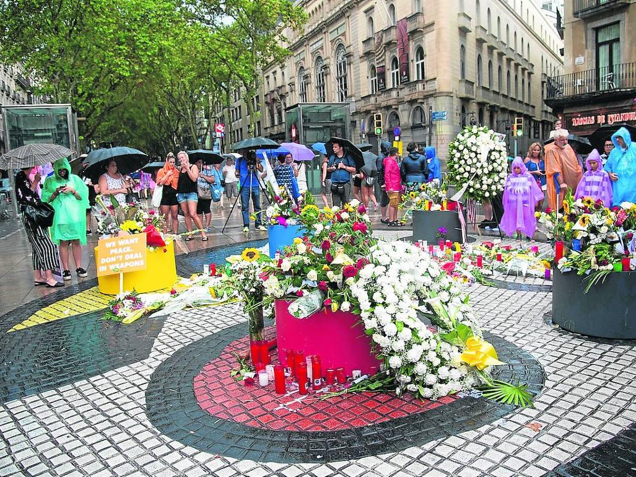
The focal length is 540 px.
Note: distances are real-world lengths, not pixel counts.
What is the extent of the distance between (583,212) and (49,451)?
4.70 m

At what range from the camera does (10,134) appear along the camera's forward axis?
714 inches

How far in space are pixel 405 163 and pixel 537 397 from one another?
8866 millimetres

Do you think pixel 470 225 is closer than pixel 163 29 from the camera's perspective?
Yes

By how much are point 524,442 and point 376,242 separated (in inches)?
66.4

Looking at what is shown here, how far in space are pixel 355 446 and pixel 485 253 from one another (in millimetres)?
5597

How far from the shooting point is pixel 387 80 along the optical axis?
3761cm

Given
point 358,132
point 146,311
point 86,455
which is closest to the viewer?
point 86,455

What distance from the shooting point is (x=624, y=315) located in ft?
15.3

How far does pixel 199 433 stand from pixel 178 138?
49.1 m

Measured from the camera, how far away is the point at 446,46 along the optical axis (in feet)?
107

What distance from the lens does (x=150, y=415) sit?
3.80 meters

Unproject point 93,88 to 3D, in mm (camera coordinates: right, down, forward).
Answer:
(-12205, -8123, 29651)

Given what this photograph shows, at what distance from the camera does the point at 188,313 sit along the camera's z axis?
250 inches

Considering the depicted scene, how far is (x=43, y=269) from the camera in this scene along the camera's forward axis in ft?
26.9

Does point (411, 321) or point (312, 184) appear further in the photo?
point (312, 184)

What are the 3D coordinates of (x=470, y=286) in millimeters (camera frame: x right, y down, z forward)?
(1961, 617, 6971)

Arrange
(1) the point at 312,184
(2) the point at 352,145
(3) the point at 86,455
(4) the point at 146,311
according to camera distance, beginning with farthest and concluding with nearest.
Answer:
(1) the point at 312,184
(2) the point at 352,145
(4) the point at 146,311
(3) the point at 86,455

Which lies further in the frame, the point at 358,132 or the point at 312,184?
the point at 358,132

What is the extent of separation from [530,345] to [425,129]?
31.2 meters

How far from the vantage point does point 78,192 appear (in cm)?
806

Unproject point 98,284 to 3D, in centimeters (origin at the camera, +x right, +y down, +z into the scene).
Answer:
(-326, 68, 810)

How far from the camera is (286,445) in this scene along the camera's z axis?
128 inches
